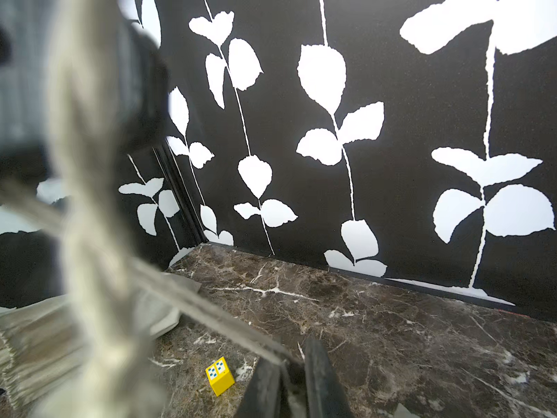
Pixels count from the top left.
* **depth to the spot at pixel column 375, row 115:** 36.4 centimetres
* **camera range gap the spot at pixel column 377, row 253 over the spot at pixel column 473, row 374:** 19.1 centimetres
* **measured distance the spot at pixel column 473, row 374 to the spot at pixel column 377, row 253:** 22.6 centimetres
* **the spot at pixel column 427, row 287 farther than the spot at pixel column 466, row 164 by:** 9.5 centimetres
* **the spot at pixel column 274, row 210 z distance from camera:** 57.8 centimetres
* **camera-to-spot at pixel column 483, row 325 distance:** 32.9 centimetres
* **real distance the spot at pixel column 483, row 325 to the spot at pixel column 274, row 210:** 43.1 centimetres
* **the spot at pixel column 466, row 164–the spot at pixel column 375, row 115 distance:** 14.7 centimetres
